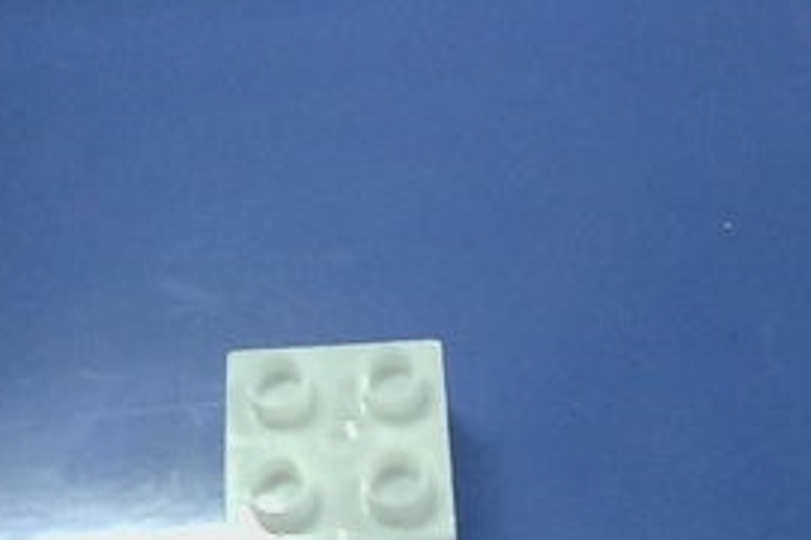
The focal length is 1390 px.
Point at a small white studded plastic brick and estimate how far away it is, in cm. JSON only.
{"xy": [341, 508], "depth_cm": 19.5}
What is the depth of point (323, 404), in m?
0.201
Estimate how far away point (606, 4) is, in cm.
26.3
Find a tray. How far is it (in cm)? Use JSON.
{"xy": [773, 55], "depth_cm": 25.6}
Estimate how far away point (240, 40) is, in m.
0.262
